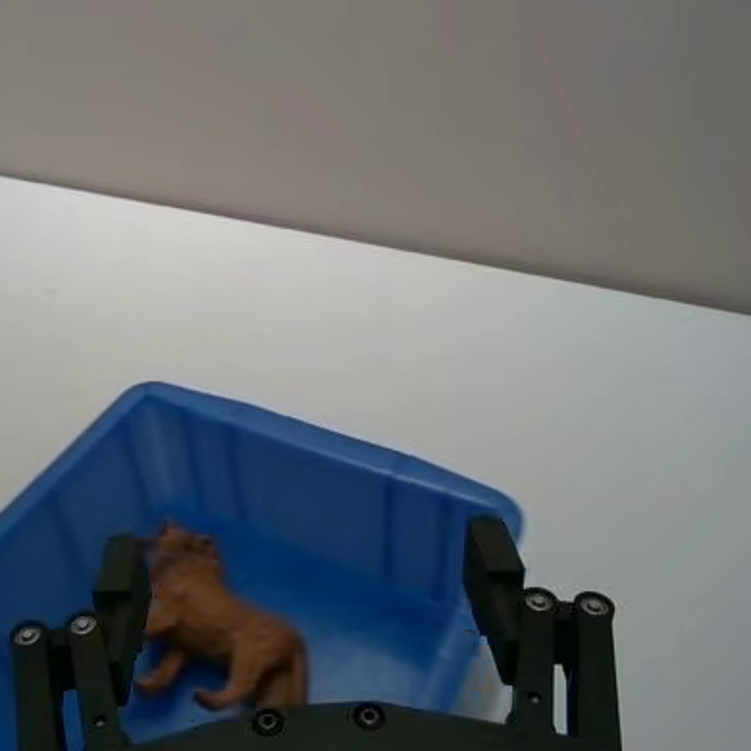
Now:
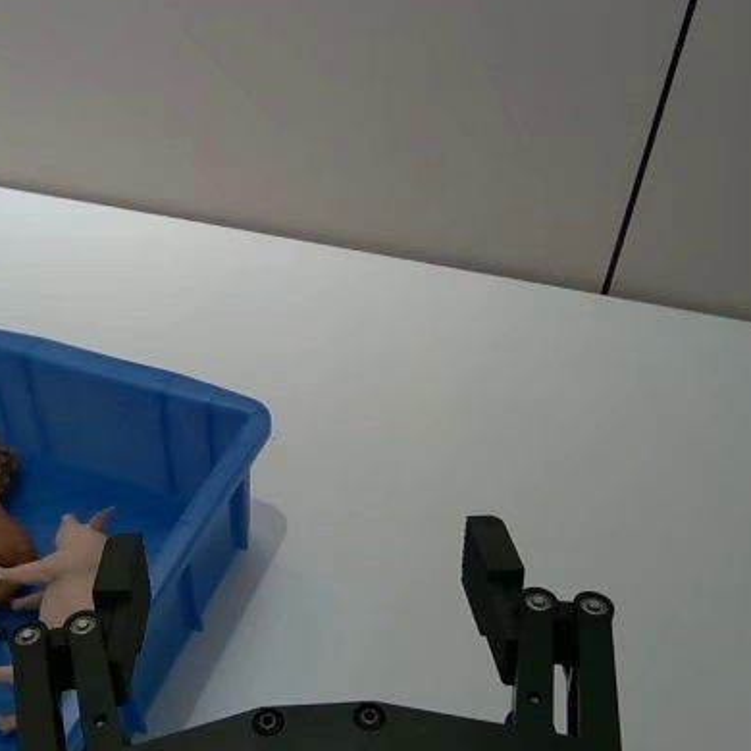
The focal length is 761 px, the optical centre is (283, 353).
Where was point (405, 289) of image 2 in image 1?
[619, 328]
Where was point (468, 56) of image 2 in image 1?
[714, 62]
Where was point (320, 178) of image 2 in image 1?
[517, 200]
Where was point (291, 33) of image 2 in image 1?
[496, 41]
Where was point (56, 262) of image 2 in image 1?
[228, 294]
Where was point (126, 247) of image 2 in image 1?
[299, 276]
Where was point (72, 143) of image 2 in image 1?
[239, 163]
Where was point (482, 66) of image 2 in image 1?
[731, 73]
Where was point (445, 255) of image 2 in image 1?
[662, 286]
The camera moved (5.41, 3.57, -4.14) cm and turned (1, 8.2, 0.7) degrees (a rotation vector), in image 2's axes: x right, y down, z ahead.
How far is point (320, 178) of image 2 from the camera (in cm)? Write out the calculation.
Match in image 1: (517, 200)
Lens distortion: small
Corrected for the turn = (517, 200) rotated by (-1, -8.2, -0.7) degrees = (400, 216)
Disparity in x = 400 − 320 = 80 px
Pixels from centre = 400 − 283 = 117 px
Depth = (focal length × move right − pixels from centre × move ahead) / disparity = (761 × 5.41 − 117 × (-4.14)) / 80 = (4117.01 − (-484.38)) / 80 = 4601.39 / 80 = 57.5 cm
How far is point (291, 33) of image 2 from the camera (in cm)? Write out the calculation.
Match in image 1: (496, 41)
Lens distortion: small
Corrected for the turn = (496, 41) rotated by (-1, -8.2, -0.7) degrees = (378, 63)
Disparity in x = 378 − 291 = 87 px
Pixels from centre = 378 − 283 = 95 px
Depth = (focal length × move right − pixels from centre × move ahead) / disparity = (761 × 5.41 − 95 × (-4.14)) / 87 = (4117.01 − (-393.3)) / 87 = 4510.31 / 87 = 51.8 cm
